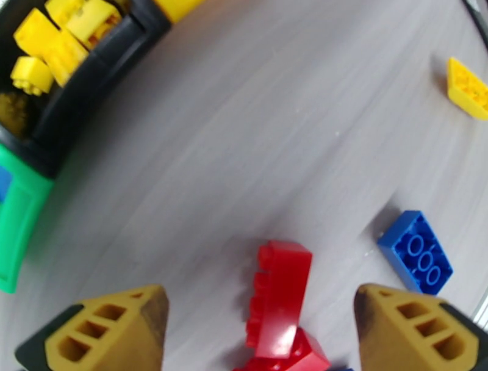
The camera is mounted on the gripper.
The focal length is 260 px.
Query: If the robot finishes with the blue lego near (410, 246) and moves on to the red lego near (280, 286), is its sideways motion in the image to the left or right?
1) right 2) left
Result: 2)
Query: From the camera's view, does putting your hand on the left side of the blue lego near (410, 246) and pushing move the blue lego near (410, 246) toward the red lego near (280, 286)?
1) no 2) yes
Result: 1)
